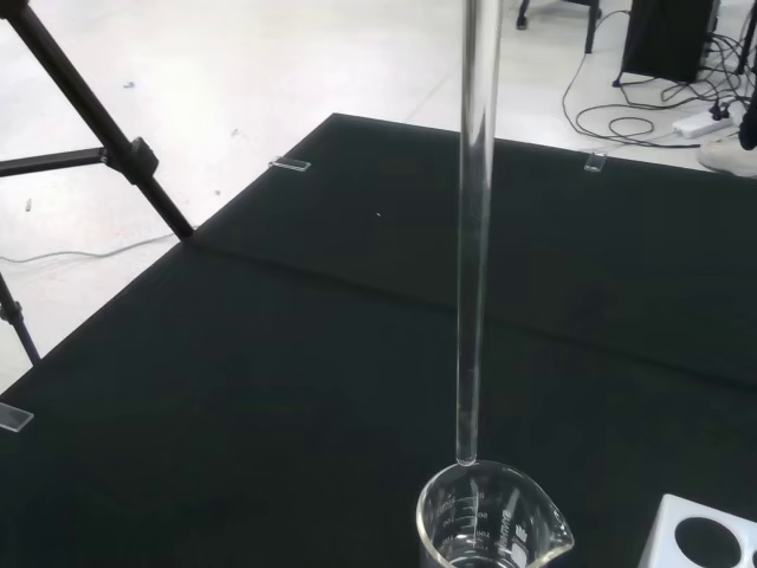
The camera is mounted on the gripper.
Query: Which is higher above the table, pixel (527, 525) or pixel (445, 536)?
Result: pixel (527, 525)
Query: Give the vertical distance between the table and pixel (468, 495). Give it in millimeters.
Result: 74
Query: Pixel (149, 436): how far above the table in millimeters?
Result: 0
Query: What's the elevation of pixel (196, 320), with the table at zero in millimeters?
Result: 0
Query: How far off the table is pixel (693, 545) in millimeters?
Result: 82
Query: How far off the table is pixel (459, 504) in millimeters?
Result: 68
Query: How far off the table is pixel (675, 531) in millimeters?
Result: 82
